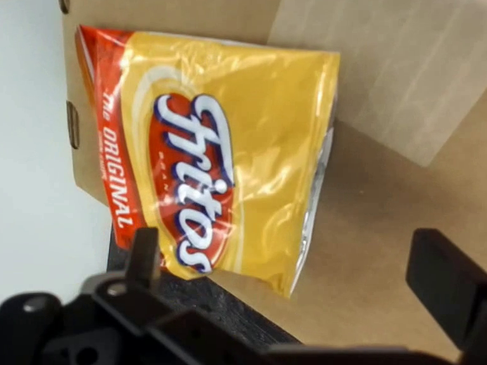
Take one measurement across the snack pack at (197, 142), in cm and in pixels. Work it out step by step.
Real size ~ 11.1 cm
Edge pixels: (182, 277), (209, 39)
Size in pixels = sqrt((209 - 182)**2 + (277 - 39)**2) = 240 px
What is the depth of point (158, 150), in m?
0.207
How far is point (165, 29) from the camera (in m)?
0.216
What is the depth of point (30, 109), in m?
0.784
